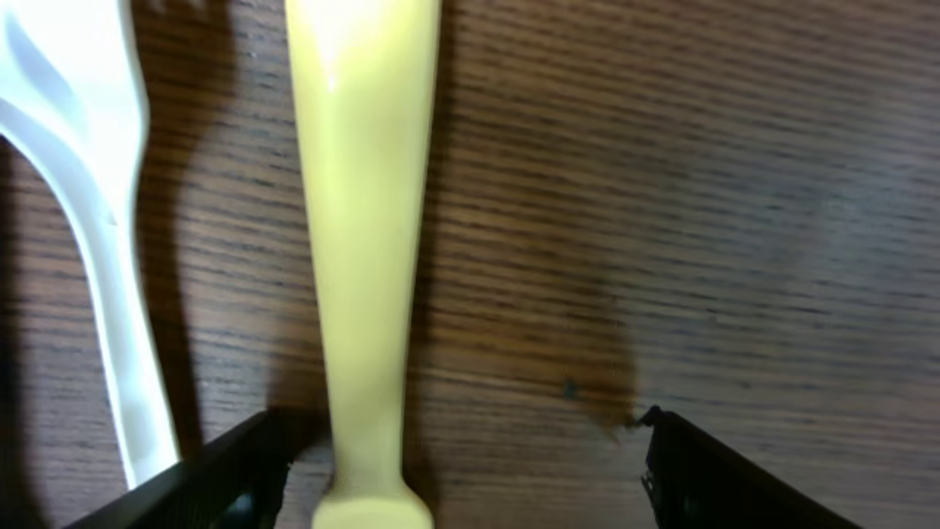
In image terms, which way, left or right, should the gripper shift to go from the yellow spoon @ (363,41) over to the thin white plastic utensil @ (74,97)?

left

Moving the yellow spoon @ (363,41) only sideways to close the gap with the thin white plastic utensil @ (74,97), does it go left or right?

left

